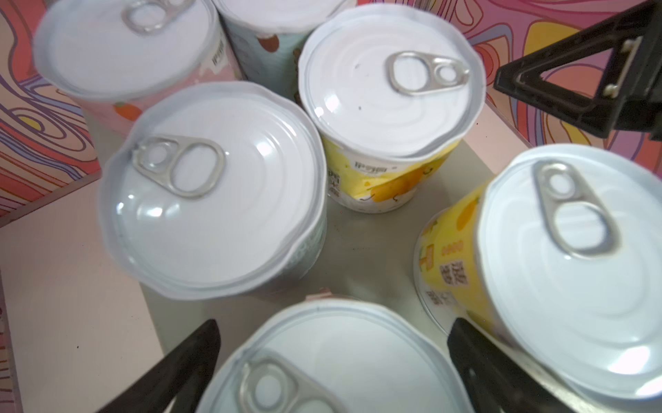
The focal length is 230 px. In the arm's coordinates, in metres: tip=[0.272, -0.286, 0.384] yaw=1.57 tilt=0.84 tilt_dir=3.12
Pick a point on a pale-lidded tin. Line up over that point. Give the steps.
Pale-lidded tin: pixel (212, 194)
Where the gripper would land: (331, 336)
Gap right in the picture ~ -0.041 m
Gap up in the picture ~ 0.045 m
Picture right, in the arm's axes = (cos(yaw), sin(yaw)) = (cos(1.57), sin(1.57)) = (0.001, 1.000)
Picture up, in the arm's axes = (-sin(yaw), cos(yaw)) = (-1.000, 0.001)
Move = gap right * picture right + gap up * picture up = -0.041 * (0.001, 1.000) + 0.045 * (-1.000, 0.001) = (-0.045, -0.041) m
Target = tip + move = (0.272, -0.286) + (-0.045, -0.041) = (0.227, -0.327) m
Length of the move = sqrt((-0.045)**2 + (-0.041)**2) = 0.061 m
Lined up already (within 0.02 m)? 0.061 >= 0.02, so no
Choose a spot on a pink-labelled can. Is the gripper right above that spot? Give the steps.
Pink-labelled can: pixel (118, 52)
Where the gripper would land: (331, 336)
Gap right in the picture ~ -0.091 m
Gap up in the picture ~ 0.105 m
Picture right, in the arm's axes = (cos(yaw), sin(yaw)) = (cos(1.57), sin(1.57)) = (0.001, 1.000)
Picture up, in the arm's axes = (-sin(yaw), cos(yaw)) = (-1.000, 0.001)
Move = gap right * picture right + gap up * picture up = -0.091 * (0.001, 1.000) + 0.105 * (-1.000, 0.001) = (-0.105, -0.091) m
Target = tip + move = (0.272, -0.286) + (-0.105, -0.091) = (0.167, -0.377) m
Length of the move = sqrt((-0.105)**2 + (-0.091)**2) = 0.139 m
Lined up (within 0.02 m)? 0.139 >= 0.02, so no
